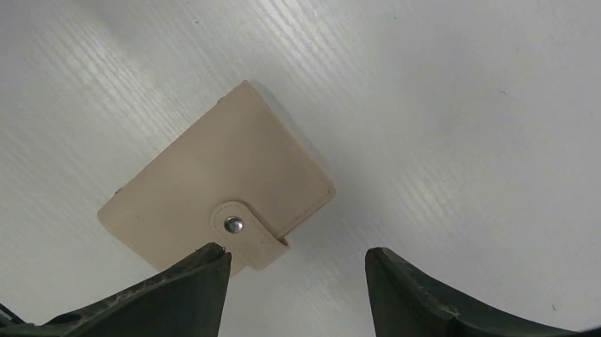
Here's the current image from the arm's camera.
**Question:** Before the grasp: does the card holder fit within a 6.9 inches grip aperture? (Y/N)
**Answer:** Y

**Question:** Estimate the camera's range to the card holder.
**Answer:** about 8 inches

